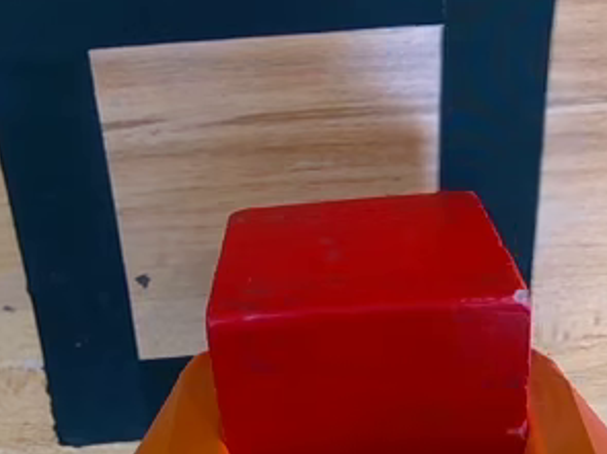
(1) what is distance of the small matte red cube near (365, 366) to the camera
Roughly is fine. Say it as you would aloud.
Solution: ten centimetres
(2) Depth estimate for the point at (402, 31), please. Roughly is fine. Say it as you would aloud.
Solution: fifteen centimetres
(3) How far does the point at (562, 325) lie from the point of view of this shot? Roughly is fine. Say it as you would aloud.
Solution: seventeen centimetres
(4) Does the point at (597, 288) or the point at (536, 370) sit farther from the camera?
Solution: the point at (597, 288)
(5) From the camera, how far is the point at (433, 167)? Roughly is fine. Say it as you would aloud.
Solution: sixteen centimetres
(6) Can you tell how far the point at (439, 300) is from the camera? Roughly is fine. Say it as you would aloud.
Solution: ten centimetres
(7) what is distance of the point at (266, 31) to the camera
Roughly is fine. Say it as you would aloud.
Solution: fifteen centimetres
